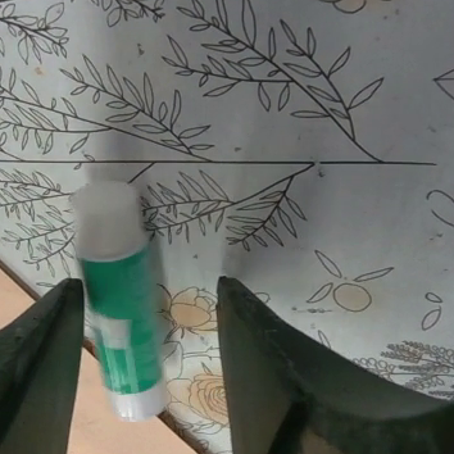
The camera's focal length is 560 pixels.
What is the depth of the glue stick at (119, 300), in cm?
15.5
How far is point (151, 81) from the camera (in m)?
0.13
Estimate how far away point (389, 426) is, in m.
0.04
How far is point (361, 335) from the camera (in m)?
0.14
